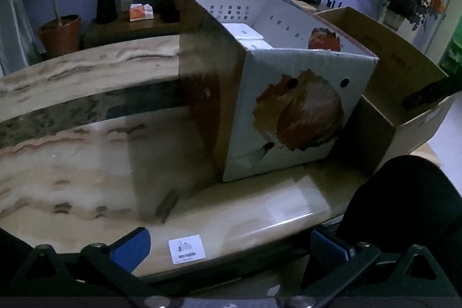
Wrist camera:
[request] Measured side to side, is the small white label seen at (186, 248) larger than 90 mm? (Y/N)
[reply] N
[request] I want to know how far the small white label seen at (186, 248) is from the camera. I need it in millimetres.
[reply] 305 mm
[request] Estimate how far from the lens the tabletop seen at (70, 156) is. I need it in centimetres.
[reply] 36.3 cm
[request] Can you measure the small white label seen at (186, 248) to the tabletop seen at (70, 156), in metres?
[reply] 0.262 m
